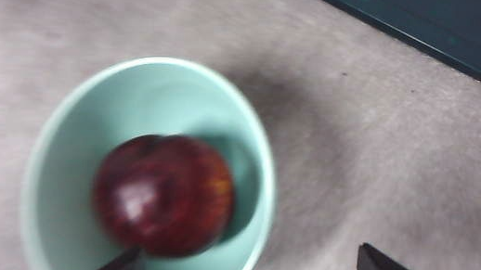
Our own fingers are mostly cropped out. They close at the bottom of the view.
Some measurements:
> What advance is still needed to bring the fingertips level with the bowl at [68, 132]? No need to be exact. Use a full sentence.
The approach-axis offset between the TCP and the bowl is 8 cm.
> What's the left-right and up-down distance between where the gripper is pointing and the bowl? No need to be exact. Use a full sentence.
For a straight-on approach to the bowl, shift the end effector 9 cm left and 1 cm up.
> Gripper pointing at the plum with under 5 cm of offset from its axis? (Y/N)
Y
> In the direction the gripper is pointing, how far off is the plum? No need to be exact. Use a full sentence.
In the pointing direction, the distance still to close between the jaws and the plum is 5 cm.
